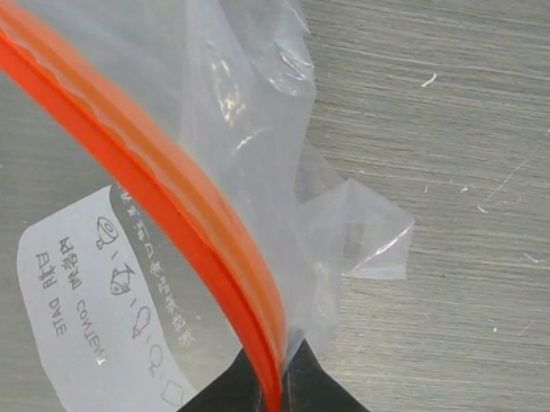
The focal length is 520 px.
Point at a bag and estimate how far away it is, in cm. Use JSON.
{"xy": [114, 214], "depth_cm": 31.3}
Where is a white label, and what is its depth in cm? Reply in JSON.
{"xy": [105, 356], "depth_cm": 32.3}
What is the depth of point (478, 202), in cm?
33.7
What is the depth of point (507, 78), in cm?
33.1
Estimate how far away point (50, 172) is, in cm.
30.6
